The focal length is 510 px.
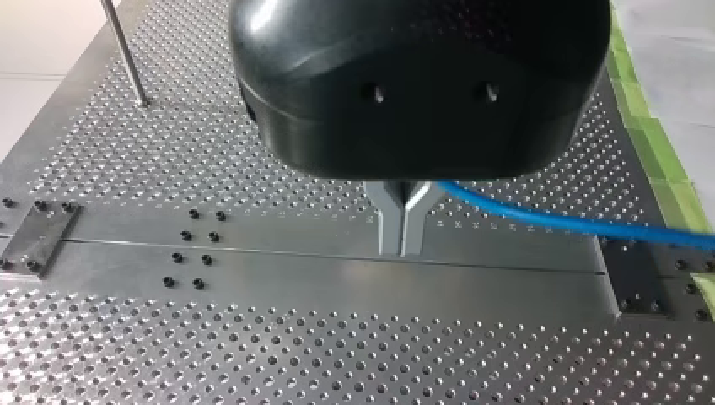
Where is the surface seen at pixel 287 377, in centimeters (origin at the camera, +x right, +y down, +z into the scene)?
(-6.8, 14.1, 45.6)

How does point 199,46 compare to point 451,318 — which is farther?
point 199,46

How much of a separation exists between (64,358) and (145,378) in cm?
8.0

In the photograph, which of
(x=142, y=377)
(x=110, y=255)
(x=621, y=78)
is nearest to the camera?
(x=142, y=377)

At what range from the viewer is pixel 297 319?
494 mm

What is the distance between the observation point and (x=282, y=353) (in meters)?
0.47

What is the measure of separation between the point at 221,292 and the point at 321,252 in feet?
0.36

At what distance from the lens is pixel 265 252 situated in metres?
0.55

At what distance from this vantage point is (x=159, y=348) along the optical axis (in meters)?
0.47

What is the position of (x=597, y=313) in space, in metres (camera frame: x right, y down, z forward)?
(0.230, 0.093, 0.506)

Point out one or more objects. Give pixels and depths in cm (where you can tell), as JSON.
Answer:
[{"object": "cable", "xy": [592, 225]}, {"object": "post", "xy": [127, 51], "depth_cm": 64.3}]

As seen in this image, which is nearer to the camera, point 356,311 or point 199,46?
point 356,311

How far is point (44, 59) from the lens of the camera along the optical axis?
1.78 meters

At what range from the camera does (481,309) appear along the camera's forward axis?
1.657 feet

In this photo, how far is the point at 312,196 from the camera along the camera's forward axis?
0.60 m

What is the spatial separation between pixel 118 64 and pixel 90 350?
469 mm

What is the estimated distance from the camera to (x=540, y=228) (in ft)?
1.89

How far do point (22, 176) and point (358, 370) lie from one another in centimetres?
46.6
